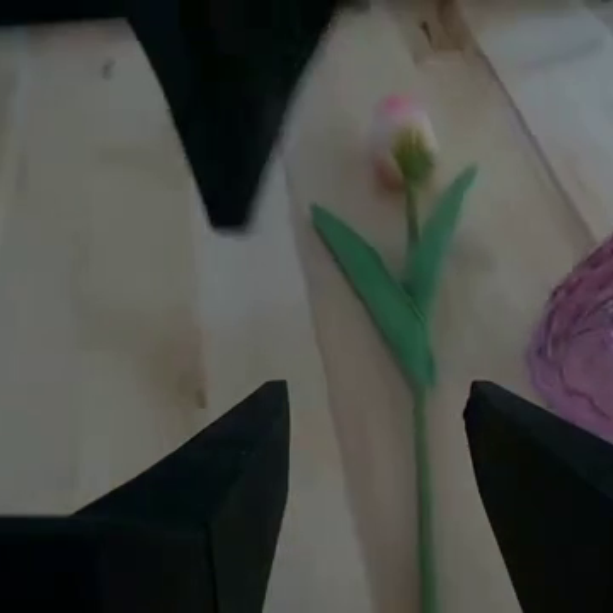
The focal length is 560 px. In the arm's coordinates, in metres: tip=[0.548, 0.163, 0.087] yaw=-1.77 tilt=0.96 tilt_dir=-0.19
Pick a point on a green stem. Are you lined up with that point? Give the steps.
Green stem: pixel (426, 552)
Spot straight below the gripper: (368, 517)
Error right in the picture: about 0.017 m
Error up in the picture: about -0.011 m
Picture right, in the arm's axes = (cos(yaw), sin(yaw)) = (cos(-1.77), sin(-1.77)) = (-0.198, -0.980)
Picture up, in the arm's axes = (-sin(yaw), cos(yaw)) = (0.980, -0.198)
Move = error right * picture right + error up * picture up = 0.017 * (-0.198, -0.980) + (-0.011) * (0.980, -0.198) = (-0.014, -0.014) m
Target = tip + move = (0.548, 0.163) + (-0.014, -0.014) = (0.534, 0.149) m
Distance to move = sqrt((-0.014)^2 + (-0.014)^2) = 0.01980 m
Lined up (within 0.02 m)? 0.01980 < 0.02, so yes
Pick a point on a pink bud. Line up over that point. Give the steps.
Pink bud: pixel (401, 120)
Spot straight below the gripper: (368, 517)
Error right in the picture: about 0.024 m
Error up in the picture: about 0.203 m
Picture right, in the arm's axes = (cos(yaw), sin(yaw)) = (cos(-1.77), sin(-1.77)) = (-0.198, -0.980)
Picture up, in the arm's axes = (-sin(yaw), cos(yaw)) = (0.980, -0.198)
Move = error right * picture right + error up * picture up = 0.024 * (-0.198, -0.980) + 0.203 * (0.980, -0.198) = (0.194, -0.064) m
Target = tip + move = (0.548, 0.163) + (0.194, -0.064) = (0.742, 0.099) m
Distance to move = sqrt(0.194^2 + (-0.064)^2) = 0.204 m
Lined up already (within 0.02 m)? 0.204 >= 0.02, so no
